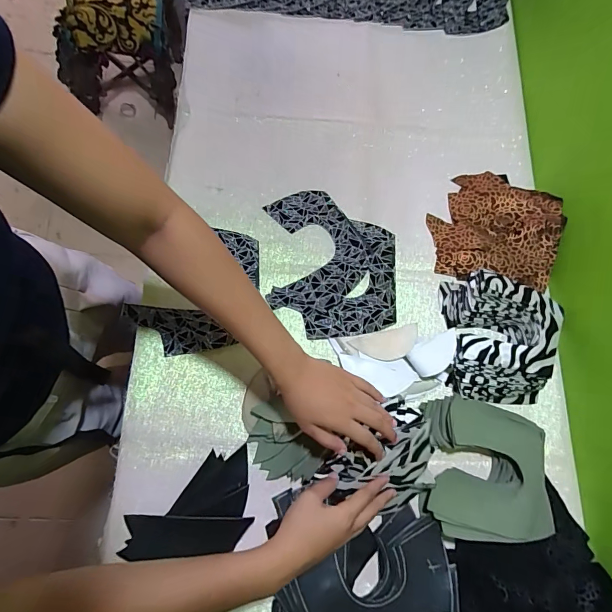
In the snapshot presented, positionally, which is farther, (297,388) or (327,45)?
(327,45)

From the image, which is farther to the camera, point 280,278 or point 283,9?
point 283,9

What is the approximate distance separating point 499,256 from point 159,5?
1.26 metres

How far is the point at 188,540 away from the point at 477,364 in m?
0.42

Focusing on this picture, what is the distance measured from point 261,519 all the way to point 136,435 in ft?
0.62

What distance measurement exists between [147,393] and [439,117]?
0.65 meters

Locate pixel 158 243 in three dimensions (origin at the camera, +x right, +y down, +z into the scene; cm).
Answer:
(-12.5, -5.3, 32.7)

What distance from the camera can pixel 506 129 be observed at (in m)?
0.68

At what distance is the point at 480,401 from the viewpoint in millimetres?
524

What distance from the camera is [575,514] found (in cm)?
50.3

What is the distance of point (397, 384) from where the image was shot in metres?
0.51

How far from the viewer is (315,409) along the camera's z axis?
407 millimetres

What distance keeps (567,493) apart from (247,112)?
0.74 metres

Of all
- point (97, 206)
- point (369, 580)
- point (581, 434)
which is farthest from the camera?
point (581, 434)

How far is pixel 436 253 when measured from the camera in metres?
0.60

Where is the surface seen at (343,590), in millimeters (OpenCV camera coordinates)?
(43, 328, 444)

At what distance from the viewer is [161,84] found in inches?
53.21

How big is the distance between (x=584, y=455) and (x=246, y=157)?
668 mm

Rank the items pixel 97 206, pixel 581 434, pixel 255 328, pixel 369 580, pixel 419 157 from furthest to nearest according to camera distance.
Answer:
1. pixel 419 157
2. pixel 581 434
3. pixel 369 580
4. pixel 255 328
5. pixel 97 206

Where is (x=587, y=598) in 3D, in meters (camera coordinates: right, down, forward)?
(0.330, 0.344, 0.452)

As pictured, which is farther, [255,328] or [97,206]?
[255,328]

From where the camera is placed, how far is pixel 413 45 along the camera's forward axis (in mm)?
717

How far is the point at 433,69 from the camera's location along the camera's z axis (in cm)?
69.8
